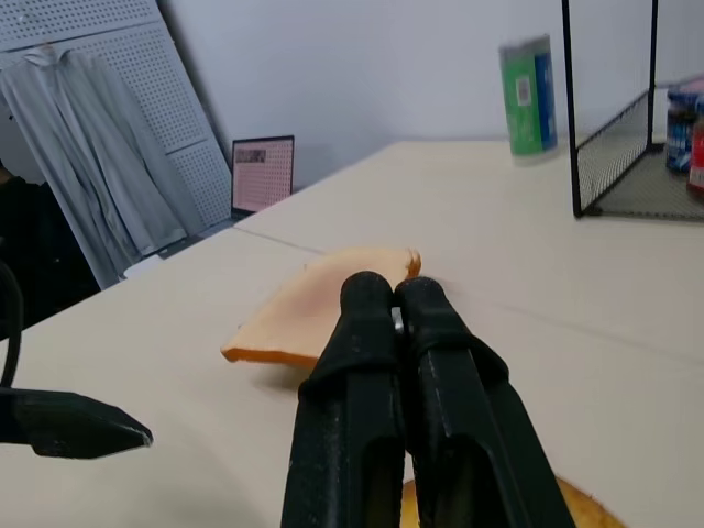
**please estimate depth for the spot at x=399, y=460
Use cm. A rough figure will do. Spell it out.**
Six centimetres.

**please estimate depth for the spot at x=109, y=156
Use cm. A rough figure will do. Spell it out.**
One hundred twenty-one centimetres.

**please estimate depth for the spot at x=67, y=85
Use cm. A rough figure will do. Spell it out.**
One hundred fifteen centimetres.

**please estimate depth for the spot at x=80, y=125
Use cm. A rough figure will do. Spell it out.**
One hundred eighteen centimetres.

**please estimate depth for the spot at x=132, y=196
Use cm. A rough figure will do. Spell it out.**
One hundred twenty-four centimetres.

**please estimate depth for the spot at x=688, y=481
Use cm. A rough figure will do. Spell it out.**
Eighteen centimetres.

**I need to know if the spot at x=651, y=466 is closer than 38 centimetres to the camera. Answer yes or no.**
Yes.

